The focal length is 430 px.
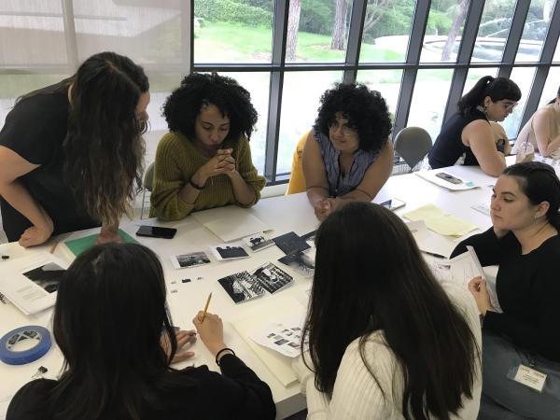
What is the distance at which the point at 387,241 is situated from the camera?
36.5 inches

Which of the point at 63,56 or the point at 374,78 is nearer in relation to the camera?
the point at 63,56

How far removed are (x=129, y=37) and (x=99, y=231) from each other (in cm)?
147

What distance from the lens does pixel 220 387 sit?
97 centimetres

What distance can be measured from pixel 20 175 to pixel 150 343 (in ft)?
3.35

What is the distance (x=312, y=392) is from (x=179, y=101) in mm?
1409

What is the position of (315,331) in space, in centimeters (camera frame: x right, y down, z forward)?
(9, 30, 107)

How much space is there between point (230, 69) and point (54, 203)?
212 centimetres

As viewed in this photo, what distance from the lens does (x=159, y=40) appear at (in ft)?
9.27

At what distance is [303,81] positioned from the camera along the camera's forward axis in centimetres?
401

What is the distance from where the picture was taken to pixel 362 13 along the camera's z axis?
3873mm

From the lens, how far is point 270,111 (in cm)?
387

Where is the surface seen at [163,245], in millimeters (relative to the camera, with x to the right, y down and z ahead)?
(-496, 153, 1837)

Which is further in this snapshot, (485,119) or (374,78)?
(374,78)

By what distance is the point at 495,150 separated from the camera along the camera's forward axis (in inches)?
116

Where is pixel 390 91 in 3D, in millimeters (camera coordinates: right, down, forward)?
(1192, -1282, 4637)

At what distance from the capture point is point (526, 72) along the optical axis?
5863 mm

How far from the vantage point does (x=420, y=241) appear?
6.88 ft

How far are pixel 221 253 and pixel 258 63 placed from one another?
2294mm

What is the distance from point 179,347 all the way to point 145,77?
1.00 metres

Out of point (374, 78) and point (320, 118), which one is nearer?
point (320, 118)

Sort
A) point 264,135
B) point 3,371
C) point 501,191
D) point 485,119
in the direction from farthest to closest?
point 264,135 → point 485,119 → point 501,191 → point 3,371

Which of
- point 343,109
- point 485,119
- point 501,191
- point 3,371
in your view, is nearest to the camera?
point 3,371
